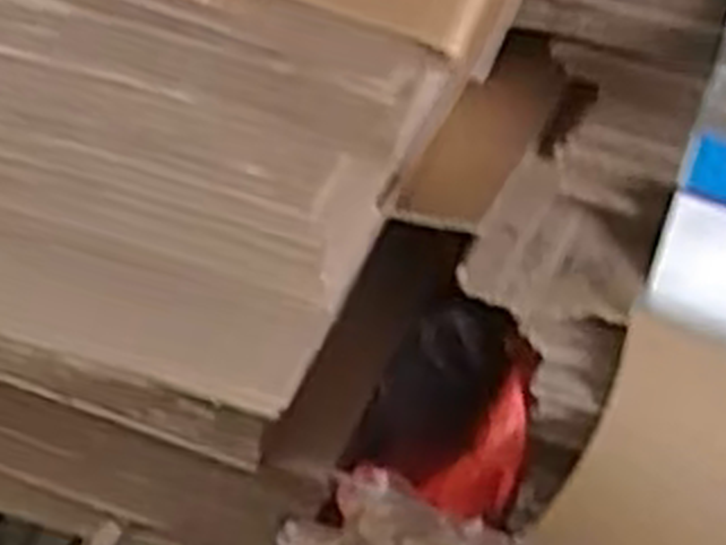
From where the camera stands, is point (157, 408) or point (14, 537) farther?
point (14, 537)

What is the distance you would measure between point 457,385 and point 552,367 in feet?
0.62

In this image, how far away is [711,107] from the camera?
2.192 ft

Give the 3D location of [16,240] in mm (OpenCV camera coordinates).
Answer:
(-225, -21, 860)

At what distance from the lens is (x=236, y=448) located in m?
0.87

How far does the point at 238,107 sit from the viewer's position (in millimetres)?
692

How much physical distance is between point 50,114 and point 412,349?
31.7 cm

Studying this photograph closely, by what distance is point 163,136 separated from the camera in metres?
0.74

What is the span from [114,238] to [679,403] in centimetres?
35.8

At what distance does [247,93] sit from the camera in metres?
0.68

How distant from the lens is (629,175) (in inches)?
29.03

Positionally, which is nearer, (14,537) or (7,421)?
(7,421)

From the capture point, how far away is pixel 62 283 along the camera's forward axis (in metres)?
0.86

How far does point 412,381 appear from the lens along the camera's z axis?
961 mm

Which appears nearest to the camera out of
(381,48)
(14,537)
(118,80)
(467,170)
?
(381,48)

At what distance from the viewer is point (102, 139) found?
768mm

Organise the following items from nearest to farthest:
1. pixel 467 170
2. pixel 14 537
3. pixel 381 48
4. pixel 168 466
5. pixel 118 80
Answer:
1. pixel 381 48
2. pixel 118 80
3. pixel 467 170
4. pixel 168 466
5. pixel 14 537

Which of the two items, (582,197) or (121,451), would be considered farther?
(121,451)

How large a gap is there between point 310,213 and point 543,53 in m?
0.16

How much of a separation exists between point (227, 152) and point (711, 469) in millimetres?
328

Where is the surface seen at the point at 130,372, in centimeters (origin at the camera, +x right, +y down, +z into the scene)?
(-15.3, 6.6, 87.0)

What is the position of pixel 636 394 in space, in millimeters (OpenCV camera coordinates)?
(160, 72, 751)

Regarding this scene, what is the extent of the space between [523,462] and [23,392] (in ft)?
1.23
